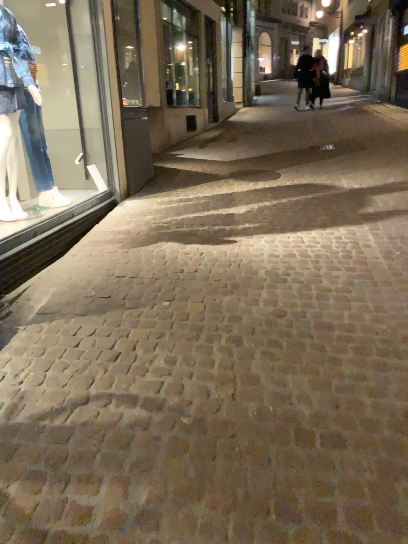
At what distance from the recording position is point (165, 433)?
1.77 meters

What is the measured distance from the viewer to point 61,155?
14.0 ft

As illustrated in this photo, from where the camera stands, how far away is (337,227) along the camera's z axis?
3.98 meters

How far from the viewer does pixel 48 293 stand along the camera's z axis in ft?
9.76

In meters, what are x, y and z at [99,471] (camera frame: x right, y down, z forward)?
(-0.37, 0.74, 1.61)

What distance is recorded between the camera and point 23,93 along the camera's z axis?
345 cm

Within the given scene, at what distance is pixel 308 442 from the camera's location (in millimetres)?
1708

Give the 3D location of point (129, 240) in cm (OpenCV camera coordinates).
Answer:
(-63, -22, 383)

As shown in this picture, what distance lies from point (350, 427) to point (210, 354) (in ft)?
2.48

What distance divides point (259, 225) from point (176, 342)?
2.02 metres

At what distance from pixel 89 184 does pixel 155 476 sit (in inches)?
150

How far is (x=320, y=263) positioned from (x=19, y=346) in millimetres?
2084

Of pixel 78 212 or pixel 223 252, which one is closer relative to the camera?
pixel 223 252

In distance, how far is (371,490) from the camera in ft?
4.90

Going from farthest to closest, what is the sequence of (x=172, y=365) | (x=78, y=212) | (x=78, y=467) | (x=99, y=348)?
(x=78, y=212)
(x=99, y=348)
(x=172, y=365)
(x=78, y=467)

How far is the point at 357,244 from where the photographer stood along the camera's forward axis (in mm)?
3572

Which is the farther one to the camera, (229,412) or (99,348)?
(99,348)

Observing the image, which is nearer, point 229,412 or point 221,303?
point 229,412

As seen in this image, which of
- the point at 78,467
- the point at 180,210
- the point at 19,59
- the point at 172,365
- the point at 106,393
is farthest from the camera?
the point at 180,210

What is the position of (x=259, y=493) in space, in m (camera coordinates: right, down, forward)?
(0.19, 0.76, 1.50)

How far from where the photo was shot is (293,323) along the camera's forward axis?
2523 millimetres

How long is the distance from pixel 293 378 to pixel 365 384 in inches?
12.5

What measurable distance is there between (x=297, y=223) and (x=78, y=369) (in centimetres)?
261
